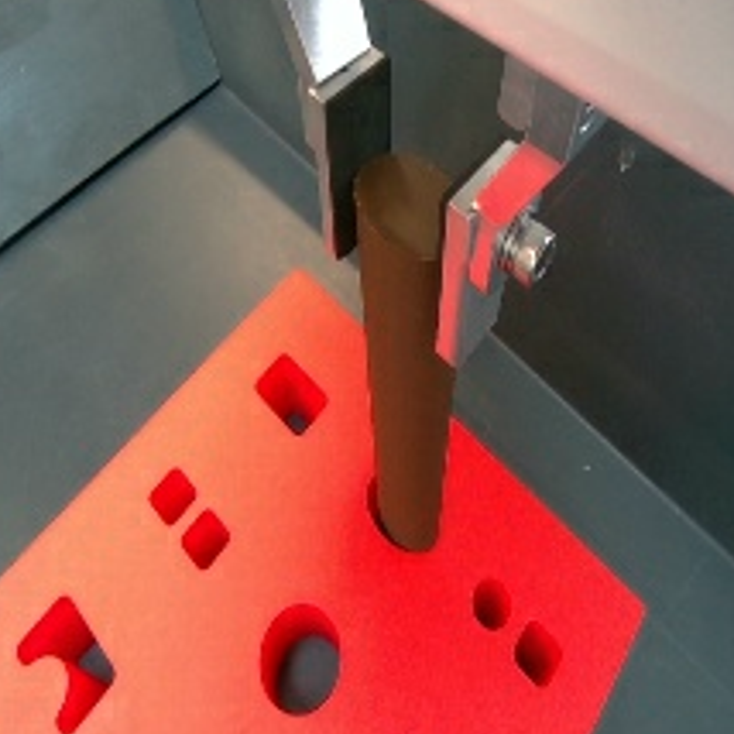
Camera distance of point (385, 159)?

5.8 in.

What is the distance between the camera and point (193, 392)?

I'd say 11.2 in.

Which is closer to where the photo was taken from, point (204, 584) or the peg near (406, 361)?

I'd say the peg near (406, 361).

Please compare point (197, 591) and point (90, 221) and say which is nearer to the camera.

The closer one is point (197, 591).

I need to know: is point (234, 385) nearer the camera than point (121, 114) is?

Yes.

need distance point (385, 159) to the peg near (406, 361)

Looks like 1.7 in.

